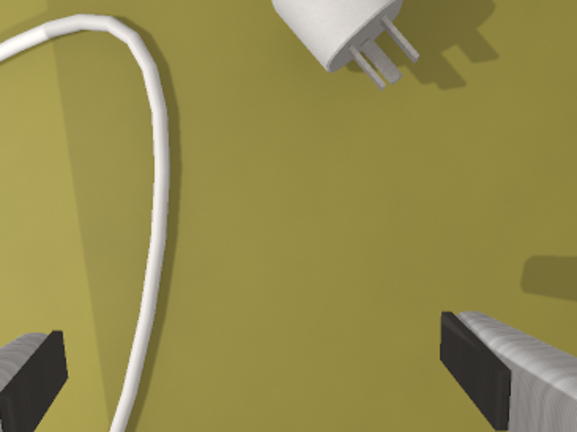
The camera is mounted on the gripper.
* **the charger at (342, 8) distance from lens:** 18 cm
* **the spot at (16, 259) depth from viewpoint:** 23 cm
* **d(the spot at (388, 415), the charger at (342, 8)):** 14 cm
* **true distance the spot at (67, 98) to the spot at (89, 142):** 2 cm
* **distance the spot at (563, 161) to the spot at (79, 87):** 17 cm
